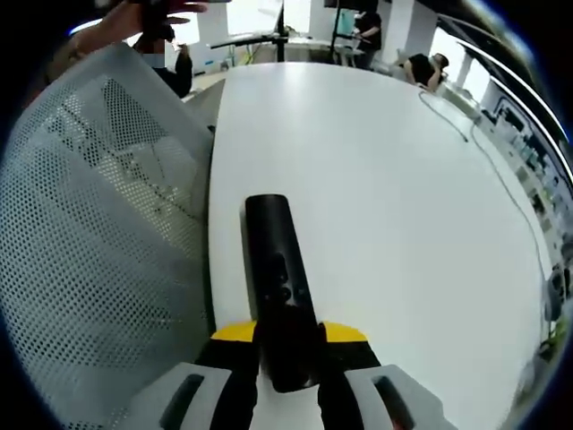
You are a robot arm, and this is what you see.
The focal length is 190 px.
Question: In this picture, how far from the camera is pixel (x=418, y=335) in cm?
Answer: approx. 11.6 cm

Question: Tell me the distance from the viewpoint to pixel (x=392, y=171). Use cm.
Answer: approx. 20.3 cm

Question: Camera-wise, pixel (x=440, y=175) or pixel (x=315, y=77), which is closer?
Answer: pixel (x=440, y=175)

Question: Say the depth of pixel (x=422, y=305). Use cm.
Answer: approx. 12.8 cm

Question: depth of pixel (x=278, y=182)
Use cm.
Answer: approx. 18.6 cm

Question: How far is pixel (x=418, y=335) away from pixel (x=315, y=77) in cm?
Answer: approx. 56.4 cm

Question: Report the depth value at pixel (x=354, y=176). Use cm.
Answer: approx. 19.4 cm

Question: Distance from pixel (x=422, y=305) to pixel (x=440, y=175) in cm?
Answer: approx. 21.1 cm

